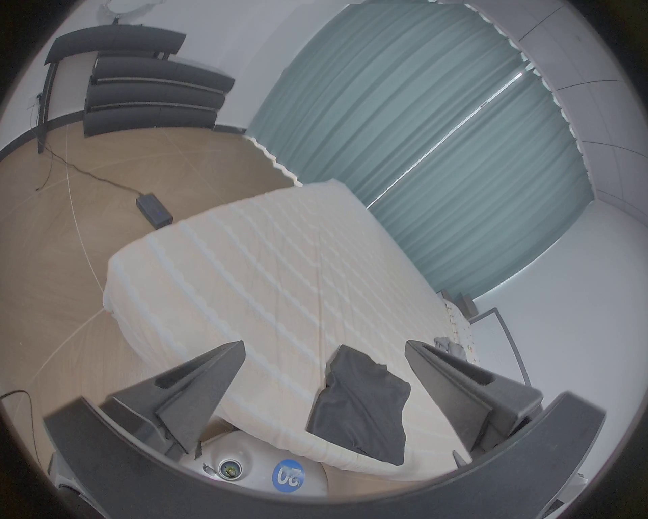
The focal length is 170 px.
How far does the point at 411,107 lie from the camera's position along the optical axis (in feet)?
3.677

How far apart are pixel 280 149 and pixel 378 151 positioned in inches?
41.79

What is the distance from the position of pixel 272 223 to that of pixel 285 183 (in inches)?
55.65

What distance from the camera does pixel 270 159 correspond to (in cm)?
183.0

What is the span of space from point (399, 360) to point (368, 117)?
1.833 metres

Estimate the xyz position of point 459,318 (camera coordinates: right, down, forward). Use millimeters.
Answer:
(1254, 533, 1308)

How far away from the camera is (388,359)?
490 mm

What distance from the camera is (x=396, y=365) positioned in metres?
0.499

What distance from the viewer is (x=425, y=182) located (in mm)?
1386

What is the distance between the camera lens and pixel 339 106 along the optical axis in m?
1.328

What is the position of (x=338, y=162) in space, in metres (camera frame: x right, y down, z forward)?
(0.154, -0.965, 1.593)

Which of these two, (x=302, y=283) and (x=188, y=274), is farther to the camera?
(x=302, y=283)

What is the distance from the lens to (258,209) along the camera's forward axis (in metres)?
0.480

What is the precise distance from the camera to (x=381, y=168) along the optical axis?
58.17 inches

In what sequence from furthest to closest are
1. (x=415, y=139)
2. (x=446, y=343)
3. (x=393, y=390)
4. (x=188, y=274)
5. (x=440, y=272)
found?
(x=440, y=272), (x=415, y=139), (x=446, y=343), (x=393, y=390), (x=188, y=274)

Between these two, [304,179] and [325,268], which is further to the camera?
[304,179]

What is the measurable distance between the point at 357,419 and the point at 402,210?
1.682 m

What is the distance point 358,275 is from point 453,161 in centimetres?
149.1

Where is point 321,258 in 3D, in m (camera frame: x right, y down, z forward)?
(-0.003, -0.006, 0.561)

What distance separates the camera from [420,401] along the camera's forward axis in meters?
0.464

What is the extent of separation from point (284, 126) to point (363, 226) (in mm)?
1501

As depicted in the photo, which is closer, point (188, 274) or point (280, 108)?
point (188, 274)

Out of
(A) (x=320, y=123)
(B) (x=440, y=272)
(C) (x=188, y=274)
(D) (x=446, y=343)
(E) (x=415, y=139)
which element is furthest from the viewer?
(B) (x=440, y=272)
